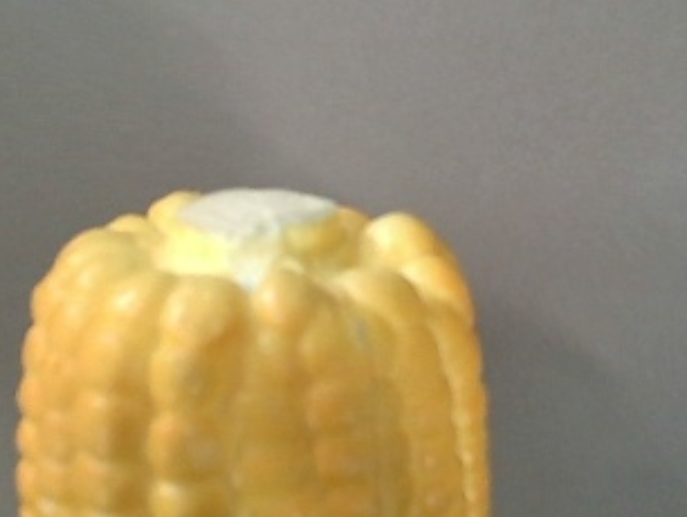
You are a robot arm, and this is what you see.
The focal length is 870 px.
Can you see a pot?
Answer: no
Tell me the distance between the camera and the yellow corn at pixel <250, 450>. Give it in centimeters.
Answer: 8.4
